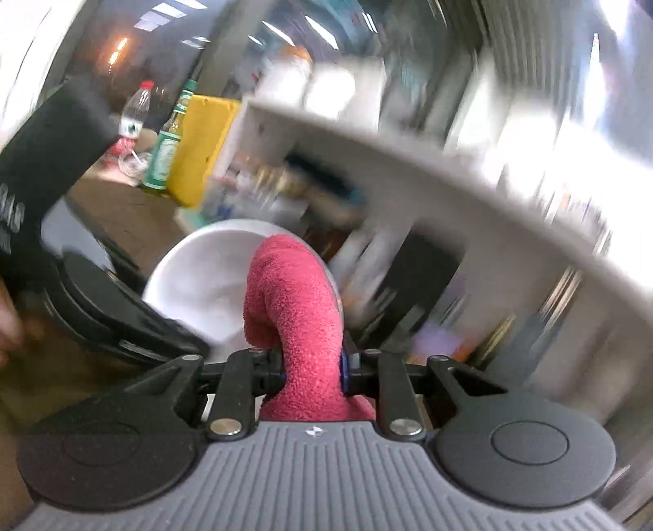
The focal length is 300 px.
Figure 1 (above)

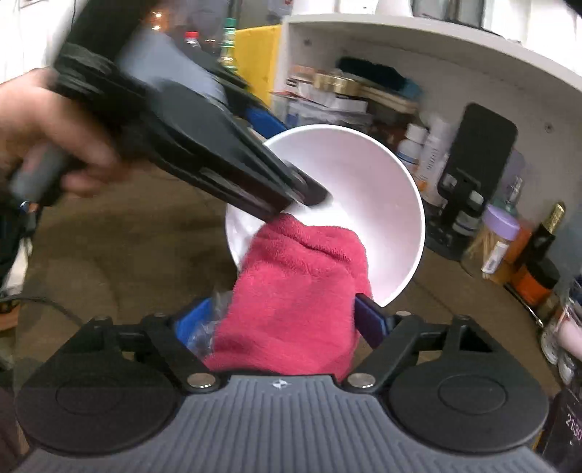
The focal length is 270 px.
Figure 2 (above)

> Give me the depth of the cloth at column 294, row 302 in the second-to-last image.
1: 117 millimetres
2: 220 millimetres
1
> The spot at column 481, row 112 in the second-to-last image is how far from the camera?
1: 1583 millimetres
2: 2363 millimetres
2
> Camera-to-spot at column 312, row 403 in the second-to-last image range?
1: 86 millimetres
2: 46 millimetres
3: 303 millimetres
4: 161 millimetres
1
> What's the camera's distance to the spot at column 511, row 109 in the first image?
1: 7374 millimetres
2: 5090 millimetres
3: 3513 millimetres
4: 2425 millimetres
4
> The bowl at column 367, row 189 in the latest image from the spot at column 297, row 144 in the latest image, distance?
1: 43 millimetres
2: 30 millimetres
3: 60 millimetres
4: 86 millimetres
3
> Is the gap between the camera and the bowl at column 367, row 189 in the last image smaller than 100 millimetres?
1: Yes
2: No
2
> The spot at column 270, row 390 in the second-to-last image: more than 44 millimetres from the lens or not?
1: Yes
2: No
1
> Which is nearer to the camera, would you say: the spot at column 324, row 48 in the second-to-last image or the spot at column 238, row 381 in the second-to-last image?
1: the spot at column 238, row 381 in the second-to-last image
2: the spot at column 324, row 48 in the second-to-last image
1
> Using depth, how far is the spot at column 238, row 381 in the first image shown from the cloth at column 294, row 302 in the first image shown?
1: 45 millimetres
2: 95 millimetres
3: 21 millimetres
1
